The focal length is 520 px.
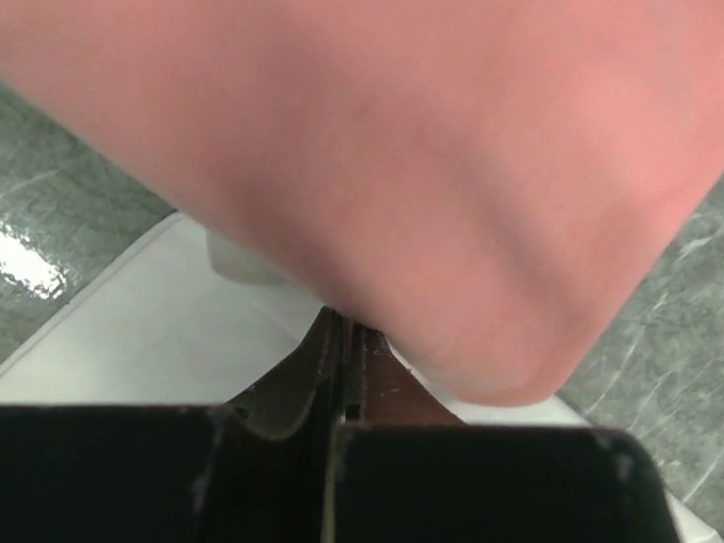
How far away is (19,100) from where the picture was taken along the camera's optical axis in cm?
14.8

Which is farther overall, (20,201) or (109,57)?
(20,201)

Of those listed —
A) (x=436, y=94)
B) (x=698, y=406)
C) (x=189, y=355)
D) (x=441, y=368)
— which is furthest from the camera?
(x=698, y=406)

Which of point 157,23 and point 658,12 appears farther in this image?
point 658,12

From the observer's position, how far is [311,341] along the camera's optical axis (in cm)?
11.4

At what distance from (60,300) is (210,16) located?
0.11 metres

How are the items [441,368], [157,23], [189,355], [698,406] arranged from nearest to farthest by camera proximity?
[157,23] < [441,368] < [189,355] < [698,406]

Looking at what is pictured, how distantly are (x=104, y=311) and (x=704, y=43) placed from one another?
0.20 meters

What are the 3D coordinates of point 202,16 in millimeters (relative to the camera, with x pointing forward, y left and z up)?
(95, 30, 47)

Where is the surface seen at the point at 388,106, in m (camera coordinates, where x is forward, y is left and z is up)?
(0.113, -0.006, 0.036)

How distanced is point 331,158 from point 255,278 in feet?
0.28

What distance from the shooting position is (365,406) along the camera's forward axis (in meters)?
0.08

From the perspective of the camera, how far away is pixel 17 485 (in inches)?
1.25

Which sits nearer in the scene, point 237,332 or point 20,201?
point 20,201

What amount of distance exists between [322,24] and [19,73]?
5.6 centimetres

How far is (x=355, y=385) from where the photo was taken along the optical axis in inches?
3.55

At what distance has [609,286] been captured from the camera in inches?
5.56

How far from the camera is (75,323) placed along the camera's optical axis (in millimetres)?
171

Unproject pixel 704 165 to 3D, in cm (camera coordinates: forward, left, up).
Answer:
(14.1, -9.5, 3.0)

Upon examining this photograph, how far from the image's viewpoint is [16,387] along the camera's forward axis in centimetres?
17.0

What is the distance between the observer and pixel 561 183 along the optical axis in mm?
129

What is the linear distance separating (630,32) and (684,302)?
19.0 cm

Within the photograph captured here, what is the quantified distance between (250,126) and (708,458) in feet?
1.14
